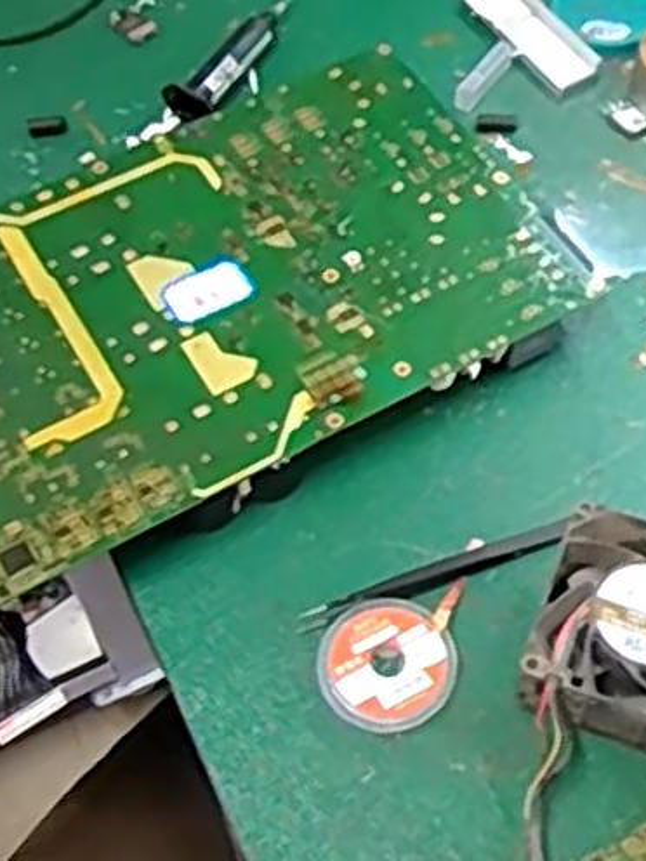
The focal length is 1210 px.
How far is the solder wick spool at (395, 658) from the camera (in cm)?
48.3
